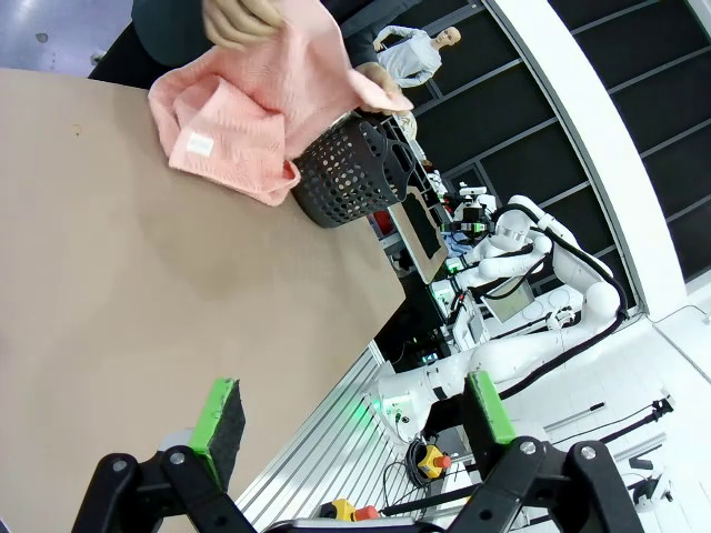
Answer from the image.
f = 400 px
Operator: The spot at pixel (609, 229) to the spot at pixel (536, 76), how far?
A: 494 cm
B: 319 cm
C: 133 cm
D: 205 cm
Robot: D: 205 cm
Operator: The spot at pixel (401, 32) to the spot at pixel (443, 99), how far?
A: 264 cm
B: 387 cm
C: 179 cm
Robot: C: 179 cm
Operator: The spot at pixel (473, 112) to the spot at pixel (329, 174), how far?
A: 255 cm
B: 730 cm
C: 1236 cm
D: 432 cm
Robot: D: 432 cm
Operator: Need depth of the spot at pixel (401, 32) from the camera.
A: 293 cm
B: 570 cm
C: 1109 cm
Robot: A: 293 cm
Operator: Is it the spot at pixel (558, 411) or the spot at pixel (473, 112) that's closer to the camera?
A: the spot at pixel (473, 112)
B: the spot at pixel (558, 411)
Robot: B: the spot at pixel (558, 411)
Operator: distance camera the spot at pixel (609, 229)
A: 424 cm
B: 247 cm
Robot: A: 424 cm
Operator: Which one's further back, the spot at pixel (329, 174) or the spot at pixel (536, 76)?
A: the spot at pixel (329, 174)
B: the spot at pixel (536, 76)
Robot: B: the spot at pixel (536, 76)
